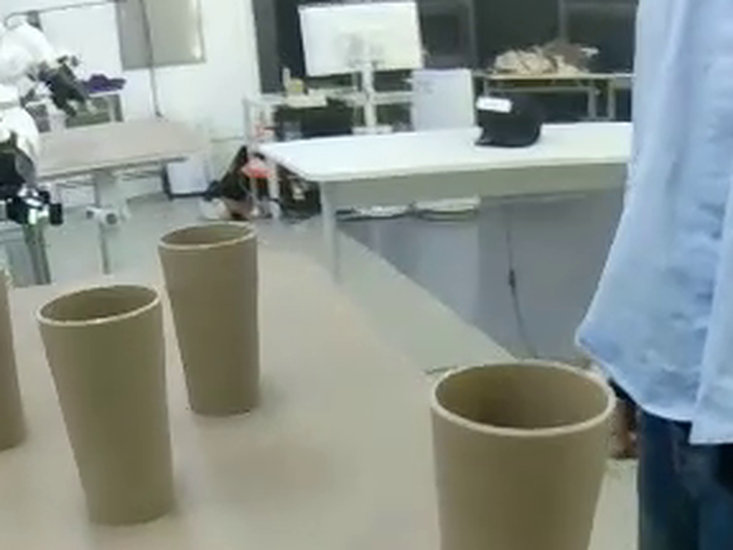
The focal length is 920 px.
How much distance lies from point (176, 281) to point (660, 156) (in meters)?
0.420

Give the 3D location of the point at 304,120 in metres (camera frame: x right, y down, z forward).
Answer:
(-0.367, -0.964, 5.601)

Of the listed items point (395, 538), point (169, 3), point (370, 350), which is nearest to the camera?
point (395, 538)

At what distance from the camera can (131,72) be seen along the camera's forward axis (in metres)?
5.969

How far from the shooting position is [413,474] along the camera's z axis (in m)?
0.675

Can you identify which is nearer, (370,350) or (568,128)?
(370,350)

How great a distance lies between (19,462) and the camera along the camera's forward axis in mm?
714

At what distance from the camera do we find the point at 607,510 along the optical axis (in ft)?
7.661

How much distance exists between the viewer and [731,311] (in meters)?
0.653

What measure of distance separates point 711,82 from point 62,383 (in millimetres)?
538

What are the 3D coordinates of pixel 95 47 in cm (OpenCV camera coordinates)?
(-179.1, -161.3, 591.3)

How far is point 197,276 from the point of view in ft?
2.433

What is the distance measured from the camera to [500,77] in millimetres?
7051

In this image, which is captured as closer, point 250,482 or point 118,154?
point 250,482

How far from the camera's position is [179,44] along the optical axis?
5.998 metres

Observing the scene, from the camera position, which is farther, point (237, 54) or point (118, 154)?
point (237, 54)

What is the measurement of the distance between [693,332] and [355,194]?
142.4cm

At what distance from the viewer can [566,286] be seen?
4.214 m

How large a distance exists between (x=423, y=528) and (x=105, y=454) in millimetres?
225

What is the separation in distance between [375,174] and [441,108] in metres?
3.424

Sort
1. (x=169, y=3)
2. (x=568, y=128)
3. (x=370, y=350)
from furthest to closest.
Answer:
(x=169, y=3) > (x=568, y=128) > (x=370, y=350)

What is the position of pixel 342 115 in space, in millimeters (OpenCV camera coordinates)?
(-132, -1005, 5669)

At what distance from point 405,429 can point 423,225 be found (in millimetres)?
4410
